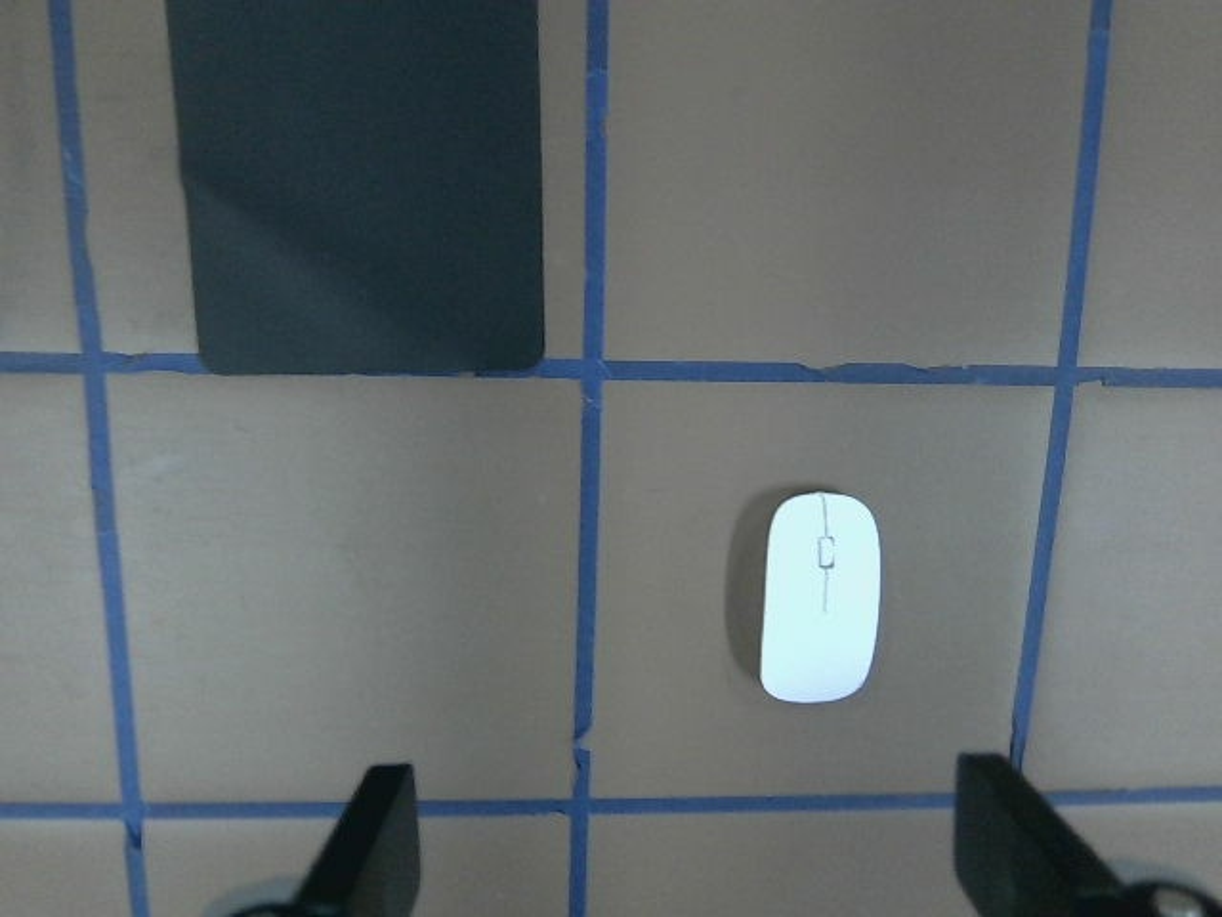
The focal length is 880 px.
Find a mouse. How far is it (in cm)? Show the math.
Pixel: (825, 554)
Opposite edges: (816, 701), (827, 493)
Span in pixels = sqrt((827 - 816)**2 + (701 - 493)**2) = 208 px
True span ~ 11.1 cm
Depth = focal length * true span / span in pixels = 880 * 11.1 / 208 = 47.0 cm
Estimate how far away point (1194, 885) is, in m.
0.514
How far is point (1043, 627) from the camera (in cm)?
47.6
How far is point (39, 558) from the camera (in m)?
0.439
